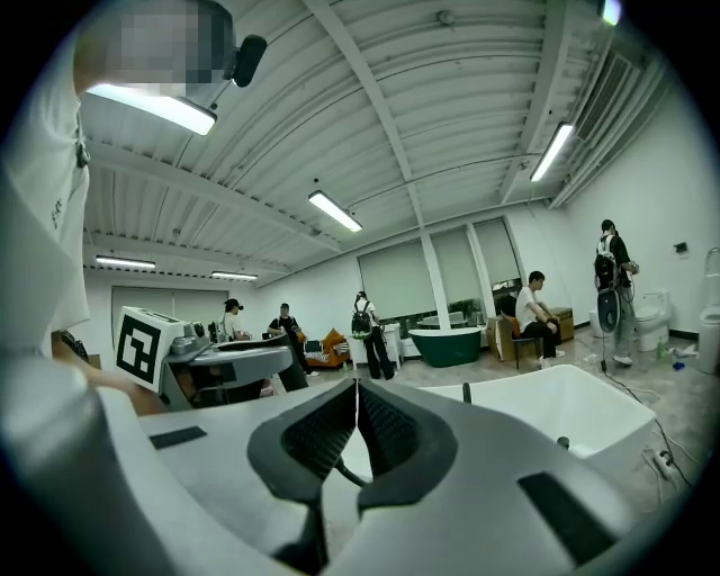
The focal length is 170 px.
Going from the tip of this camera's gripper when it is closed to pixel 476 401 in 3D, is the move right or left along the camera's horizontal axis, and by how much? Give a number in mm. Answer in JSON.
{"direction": "right", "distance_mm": 698}

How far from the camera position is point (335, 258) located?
4023 millimetres

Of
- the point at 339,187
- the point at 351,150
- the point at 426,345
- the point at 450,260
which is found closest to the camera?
the point at 351,150

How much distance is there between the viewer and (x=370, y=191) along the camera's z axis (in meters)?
2.215

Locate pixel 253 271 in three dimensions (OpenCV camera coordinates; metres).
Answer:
(-2.915, -0.576, 4.175)

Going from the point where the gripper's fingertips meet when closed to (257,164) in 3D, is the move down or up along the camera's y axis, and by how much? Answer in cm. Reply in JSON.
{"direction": "up", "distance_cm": 137.3}

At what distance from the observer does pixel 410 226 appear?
3140 mm

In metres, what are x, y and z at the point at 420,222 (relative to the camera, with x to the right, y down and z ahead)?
(1.114, -1.329, 2.971)

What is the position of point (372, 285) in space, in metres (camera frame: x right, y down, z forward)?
(0.268, -0.169, 3.762)

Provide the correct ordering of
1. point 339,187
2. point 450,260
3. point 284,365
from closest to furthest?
1. point 284,365
2. point 339,187
3. point 450,260

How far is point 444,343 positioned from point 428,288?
1258mm

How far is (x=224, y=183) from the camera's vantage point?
1410 mm

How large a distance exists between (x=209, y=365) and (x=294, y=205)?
255.4 cm

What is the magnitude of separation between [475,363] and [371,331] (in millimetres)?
1740

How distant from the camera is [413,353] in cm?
323.0

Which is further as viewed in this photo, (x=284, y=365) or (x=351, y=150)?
(x=351, y=150)

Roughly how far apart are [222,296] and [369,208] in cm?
455.2

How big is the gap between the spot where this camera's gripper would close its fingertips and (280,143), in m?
1.962

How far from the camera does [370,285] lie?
12.402ft

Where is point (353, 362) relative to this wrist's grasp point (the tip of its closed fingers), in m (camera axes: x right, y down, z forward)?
(-0.135, 1.353, 3.167)

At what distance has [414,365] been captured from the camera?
2923mm

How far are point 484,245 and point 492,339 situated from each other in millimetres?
1796

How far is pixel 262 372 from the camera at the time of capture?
0.152 metres

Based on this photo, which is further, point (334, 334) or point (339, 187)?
point (334, 334)

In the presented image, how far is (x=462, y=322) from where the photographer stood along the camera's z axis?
3.064 meters

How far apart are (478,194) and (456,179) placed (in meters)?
0.788

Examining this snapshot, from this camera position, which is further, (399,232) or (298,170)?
(399,232)
